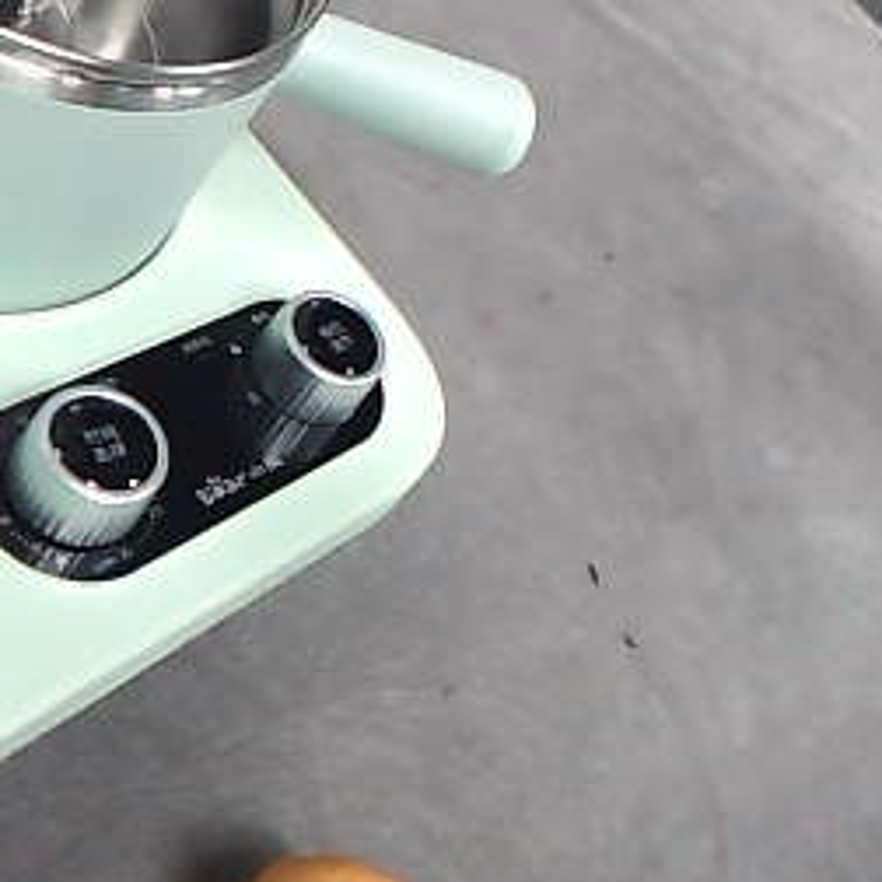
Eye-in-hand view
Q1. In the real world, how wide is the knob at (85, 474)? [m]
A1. 0.033

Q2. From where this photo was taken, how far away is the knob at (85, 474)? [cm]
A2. 36.6

